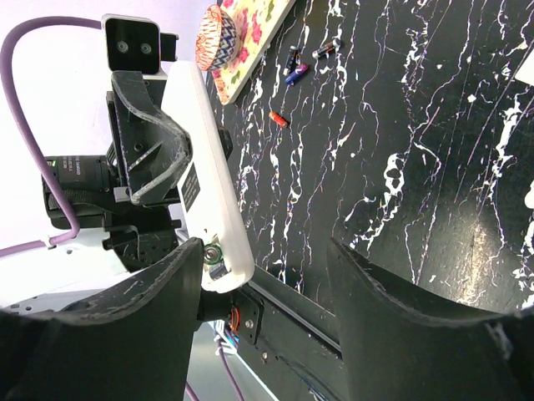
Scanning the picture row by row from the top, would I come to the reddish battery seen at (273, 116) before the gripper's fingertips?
yes
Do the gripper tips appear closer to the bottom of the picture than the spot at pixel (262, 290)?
no
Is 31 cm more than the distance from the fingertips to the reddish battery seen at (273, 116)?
no
